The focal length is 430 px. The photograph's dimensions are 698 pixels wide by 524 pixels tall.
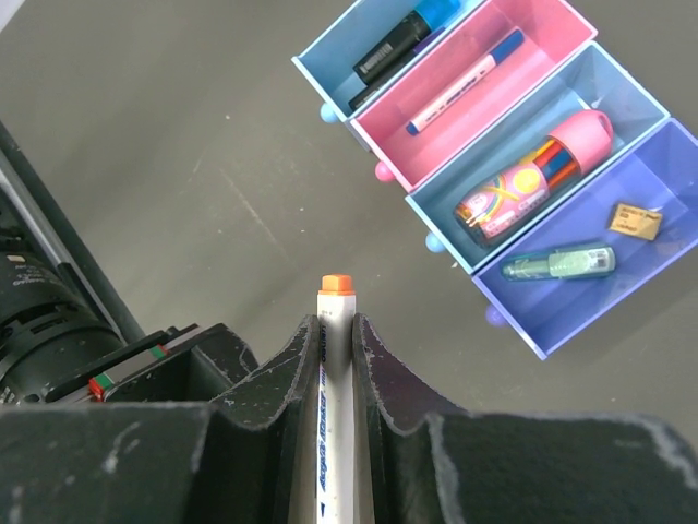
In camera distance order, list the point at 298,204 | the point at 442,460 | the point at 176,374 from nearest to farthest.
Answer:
the point at 442,460 < the point at 176,374 < the point at 298,204

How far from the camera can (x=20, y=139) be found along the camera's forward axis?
1.714 feet

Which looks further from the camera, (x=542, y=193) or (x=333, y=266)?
(x=333, y=266)

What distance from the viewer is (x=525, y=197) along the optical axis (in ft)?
1.074

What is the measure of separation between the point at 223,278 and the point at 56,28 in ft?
1.239

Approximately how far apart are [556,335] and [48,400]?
305mm

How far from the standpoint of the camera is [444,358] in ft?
1.263

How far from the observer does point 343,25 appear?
0.351m

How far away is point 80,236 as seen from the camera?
1.626 feet

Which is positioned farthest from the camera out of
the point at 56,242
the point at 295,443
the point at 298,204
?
the point at 56,242

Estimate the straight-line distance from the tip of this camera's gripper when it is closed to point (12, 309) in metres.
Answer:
0.157

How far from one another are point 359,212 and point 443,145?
0.097 meters

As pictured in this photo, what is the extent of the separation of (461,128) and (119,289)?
40.2 centimetres

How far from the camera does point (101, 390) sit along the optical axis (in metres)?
0.156

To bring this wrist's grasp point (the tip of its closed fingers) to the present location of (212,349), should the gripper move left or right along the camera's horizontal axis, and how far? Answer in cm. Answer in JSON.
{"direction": "left", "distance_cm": 5.6}

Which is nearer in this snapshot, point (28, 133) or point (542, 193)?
point (542, 193)

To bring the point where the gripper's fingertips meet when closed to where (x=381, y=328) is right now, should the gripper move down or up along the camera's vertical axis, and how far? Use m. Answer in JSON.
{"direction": "down", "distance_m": 0.038}

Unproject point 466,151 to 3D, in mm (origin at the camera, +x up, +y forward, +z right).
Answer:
(85, 318, 87)

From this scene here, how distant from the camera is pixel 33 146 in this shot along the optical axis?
51.6 cm

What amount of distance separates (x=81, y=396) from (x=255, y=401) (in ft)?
0.388

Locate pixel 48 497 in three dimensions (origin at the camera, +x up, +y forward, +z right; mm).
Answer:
(-16, 29, -21)

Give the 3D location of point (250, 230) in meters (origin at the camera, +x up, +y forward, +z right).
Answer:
(0.036, 0.438, -0.101)

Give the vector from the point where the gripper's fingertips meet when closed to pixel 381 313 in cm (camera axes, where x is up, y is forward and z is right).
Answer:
(-2.5, 25.2, 3.4)

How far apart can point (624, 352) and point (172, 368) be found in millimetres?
345

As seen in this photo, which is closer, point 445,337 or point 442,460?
point 442,460

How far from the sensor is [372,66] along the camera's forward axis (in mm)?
390

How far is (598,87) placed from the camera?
32.1 centimetres
